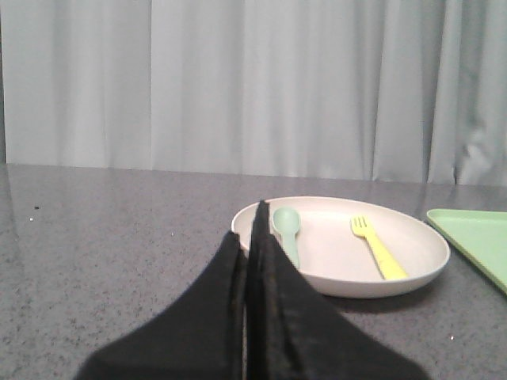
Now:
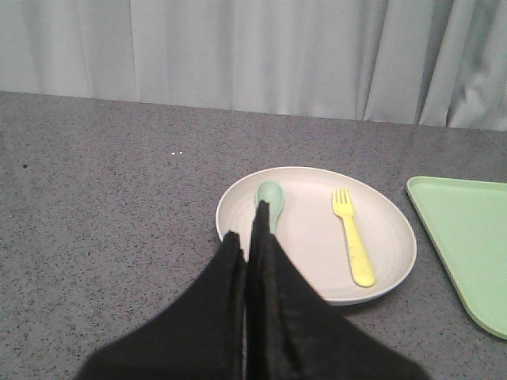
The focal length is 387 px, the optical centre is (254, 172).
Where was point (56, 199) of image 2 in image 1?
[65, 228]
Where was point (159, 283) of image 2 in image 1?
[171, 285]
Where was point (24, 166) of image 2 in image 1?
[36, 208]
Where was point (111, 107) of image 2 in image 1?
[125, 173]
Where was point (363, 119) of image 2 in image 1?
[371, 179]
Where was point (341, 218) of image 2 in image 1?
[363, 237]
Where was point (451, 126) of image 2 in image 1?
[460, 183]
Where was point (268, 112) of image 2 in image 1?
[278, 175]
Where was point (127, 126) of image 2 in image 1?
[141, 183]
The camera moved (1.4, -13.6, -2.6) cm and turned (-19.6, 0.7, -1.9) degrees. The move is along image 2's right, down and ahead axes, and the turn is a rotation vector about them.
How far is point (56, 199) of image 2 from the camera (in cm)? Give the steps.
Match in image 1: (65, 228)
Lens distortion: small
Corrected for the turn = (65, 228) rotated by (19.6, -0.7, 1.9) degrees = (57, 88)
Parallax in y = 88 - 199 = -111 px
Pixels from centre = 88 - 172 = -84 px
Depth = (focal length × move down - pixels from centre × move ahead) / parallax = (387 × (-13.6) - (-84) × (-2.6)) / (-111) = (-5263.2 - 218.4) / (-111) = -5481.6 / (-111) = 49.4 cm
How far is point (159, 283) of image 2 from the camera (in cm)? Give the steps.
Match in image 1: (171, 285)
Lens distortion: small
Corrected for the turn = (171, 285) rotated by (19.6, -0.7, 1.9) degrees = (168, 147)
Parallax in y = 147 - 283 = -136 px
Pixels from centre = 147 - 172 = -25 px
Depth = (focal length × move down - pixels from centre × move ahead) / parallax = (387 × (-13.6) - (-25) × (-2.6)) / (-136) = (-5263.2 - 65) / (-136) = -5328.2 / (-136) = 39.2 cm
